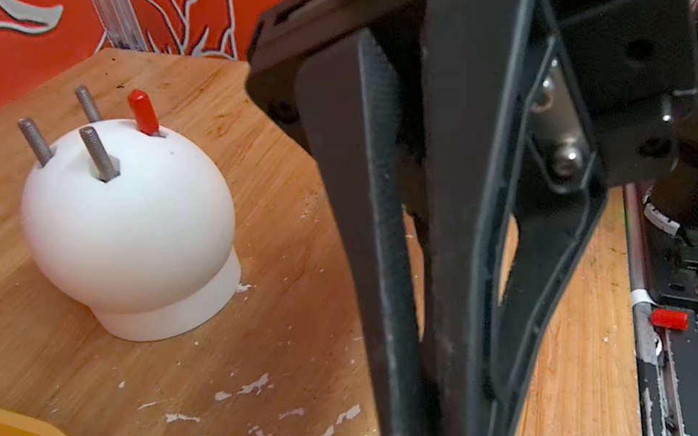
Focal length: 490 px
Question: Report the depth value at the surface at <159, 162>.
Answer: 13.0 in.

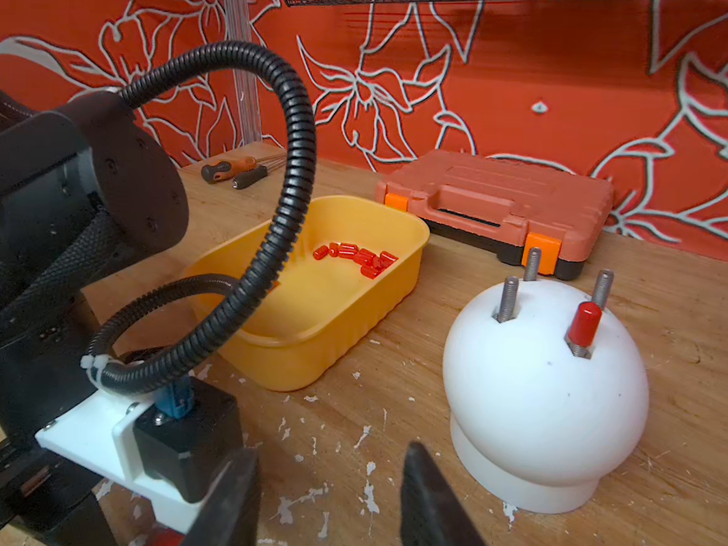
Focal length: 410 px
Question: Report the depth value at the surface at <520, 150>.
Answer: 25.4 in.

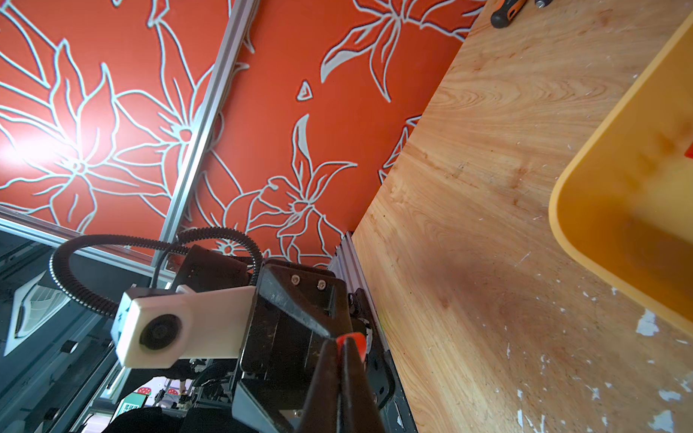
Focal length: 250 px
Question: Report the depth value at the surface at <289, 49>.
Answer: 21.0 in.

